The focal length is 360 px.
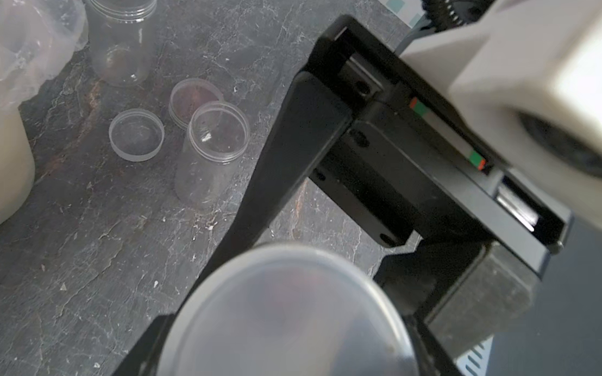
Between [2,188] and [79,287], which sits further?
[79,287]

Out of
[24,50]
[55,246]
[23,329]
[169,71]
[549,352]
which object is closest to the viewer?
[24,50]

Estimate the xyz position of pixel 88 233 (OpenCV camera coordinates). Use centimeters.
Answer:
(-20.0, 3.8, 34.4)

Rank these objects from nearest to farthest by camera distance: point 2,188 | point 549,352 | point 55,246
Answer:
point 2,188, point 55,246, point 549,352

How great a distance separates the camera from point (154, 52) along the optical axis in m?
0.439

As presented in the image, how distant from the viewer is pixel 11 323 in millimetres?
302

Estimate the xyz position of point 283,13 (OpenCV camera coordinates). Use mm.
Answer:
(-29, -265, 554)

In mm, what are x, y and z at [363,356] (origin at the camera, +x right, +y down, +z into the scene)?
(13, 33, 85)

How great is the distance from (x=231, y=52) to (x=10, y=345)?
37.2cm

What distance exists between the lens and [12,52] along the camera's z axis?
14.1cm

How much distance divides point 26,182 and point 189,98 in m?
0.192

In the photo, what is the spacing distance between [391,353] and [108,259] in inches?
12.85

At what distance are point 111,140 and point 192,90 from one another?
0.113 meters

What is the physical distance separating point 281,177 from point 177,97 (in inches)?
14.05

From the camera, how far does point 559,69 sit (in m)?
0.044

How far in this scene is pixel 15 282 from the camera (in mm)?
310

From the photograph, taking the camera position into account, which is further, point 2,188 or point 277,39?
point 277,39

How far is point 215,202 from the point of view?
396 mm

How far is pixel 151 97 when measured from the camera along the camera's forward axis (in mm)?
417

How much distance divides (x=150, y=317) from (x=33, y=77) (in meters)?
0.245

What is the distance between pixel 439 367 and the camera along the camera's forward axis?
8.1cm

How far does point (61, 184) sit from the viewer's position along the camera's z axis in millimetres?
348

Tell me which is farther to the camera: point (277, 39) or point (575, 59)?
point (277, 39)
